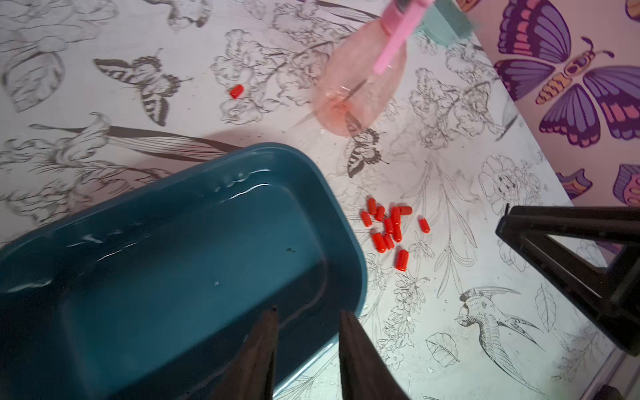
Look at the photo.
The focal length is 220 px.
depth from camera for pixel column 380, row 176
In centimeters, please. 30.2
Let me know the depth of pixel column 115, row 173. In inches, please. 8.7
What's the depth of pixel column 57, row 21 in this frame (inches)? 9.5
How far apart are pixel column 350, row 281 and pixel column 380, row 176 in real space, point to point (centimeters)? 14.8
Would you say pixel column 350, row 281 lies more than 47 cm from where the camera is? no
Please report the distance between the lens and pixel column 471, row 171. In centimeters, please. 35.0
